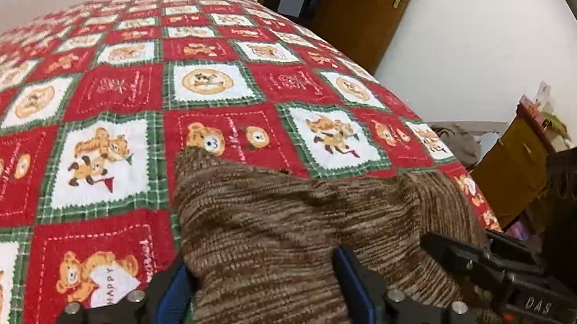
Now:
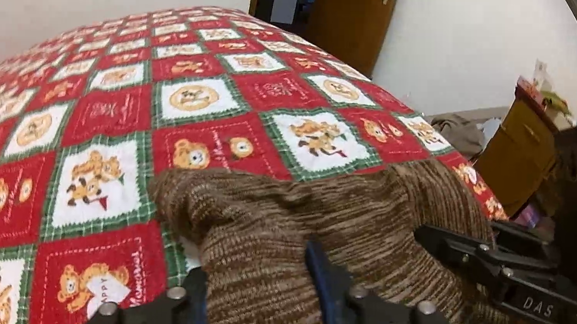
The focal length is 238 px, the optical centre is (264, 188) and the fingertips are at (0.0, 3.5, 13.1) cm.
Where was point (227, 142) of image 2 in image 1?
[243, 130]
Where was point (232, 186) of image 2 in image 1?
[252, 186]
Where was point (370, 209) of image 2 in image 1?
[387, 211]
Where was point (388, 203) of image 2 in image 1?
[402, 207]
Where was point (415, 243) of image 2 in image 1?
[420, 250]
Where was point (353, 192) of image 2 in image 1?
[372, 194]
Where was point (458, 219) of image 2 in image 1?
[461, 228]
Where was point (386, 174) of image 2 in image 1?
[399, 179]
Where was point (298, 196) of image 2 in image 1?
[325, 193]
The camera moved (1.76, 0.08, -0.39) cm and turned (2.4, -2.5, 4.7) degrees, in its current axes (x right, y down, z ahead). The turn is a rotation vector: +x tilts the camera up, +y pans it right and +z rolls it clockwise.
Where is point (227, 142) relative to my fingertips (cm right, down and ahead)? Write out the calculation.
Same point in image 1: (243, 130)
Lens distortion: small
Corrected for the turn = (243, 130) rotated by (-2.4, 2.5, -4.7) degrees = (249, 142)
Shift in x = 249 - 227 = 22 px
Pixels from centre = 249 - 264 = -15 px
Depth = (focal length * move right - pixels from centre * move ahead) / shift = (238 * 1.76 - (-15) * (-0.39)) / 22 = (418.88 - 5.85) / 22 = 413.03 / 22 = 18.8 cm
Right of the camera = (x - centre x) * depth / focal length = (227 - 264) * 18.8 / 238 = -2.9 cm
Down from the camera = (y - centre y) * depth / focal length = (142 - 188) * 18.8 / 238 = -3.6 cm
Offset = (right, down, depth) - fingertips = (-2.9, -3.6, 18.8) - (0.0, 3.5, 13.1) = (-2.9, -7.1, 5.7) cm
If I closed now, would that point be between the fingertips? no
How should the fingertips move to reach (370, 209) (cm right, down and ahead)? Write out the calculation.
Same point in image 1: (387, 211)
Lens distortion: too large to triangulate
Depth ≈ 12.7 cm
Right of the camera ≈ 6.1 cm
Down from the camera ≈ 1.2 cm
Offset = (right, down, depth) - fingertips = (6.1, 1.2, 12.7) - (0.0, 3.5, 13.1) = (6.1, -2.3, -0.4) cm
If I closed now, would that point be between the fingertips? no
